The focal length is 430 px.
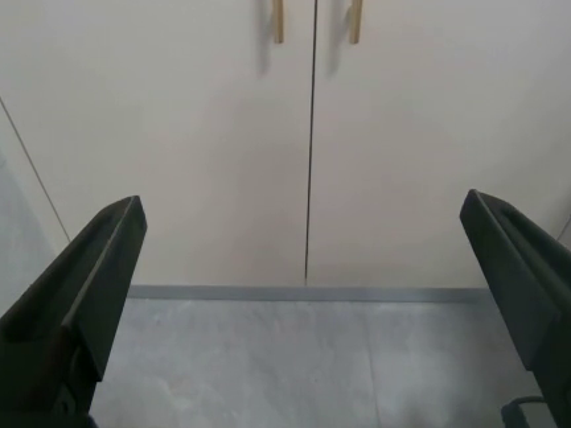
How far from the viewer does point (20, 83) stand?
0.51m

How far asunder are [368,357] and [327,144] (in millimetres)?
421

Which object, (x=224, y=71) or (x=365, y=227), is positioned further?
(x=365, y=227)

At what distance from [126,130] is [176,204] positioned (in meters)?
0.14

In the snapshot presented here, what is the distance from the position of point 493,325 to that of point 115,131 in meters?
0.76

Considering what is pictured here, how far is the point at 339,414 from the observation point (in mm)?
698

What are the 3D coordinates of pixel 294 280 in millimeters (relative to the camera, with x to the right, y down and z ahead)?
(12, 120, 755)

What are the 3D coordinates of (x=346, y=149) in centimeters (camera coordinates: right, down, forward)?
(8.0, -8.5, 57.6)

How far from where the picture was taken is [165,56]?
490 millimetres

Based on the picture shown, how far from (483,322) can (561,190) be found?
0.32 metres

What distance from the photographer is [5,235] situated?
584 millimetres

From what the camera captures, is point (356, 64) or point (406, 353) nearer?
point (356, 64)

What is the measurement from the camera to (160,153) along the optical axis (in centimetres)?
57.8

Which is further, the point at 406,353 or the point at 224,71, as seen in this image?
the point at 406,353

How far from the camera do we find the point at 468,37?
18.74 inches

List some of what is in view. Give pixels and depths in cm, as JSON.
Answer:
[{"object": "double cabinet doors", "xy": [308, 116], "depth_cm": 54.3}]

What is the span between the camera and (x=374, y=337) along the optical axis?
2.634ft

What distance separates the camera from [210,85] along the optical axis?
514mm
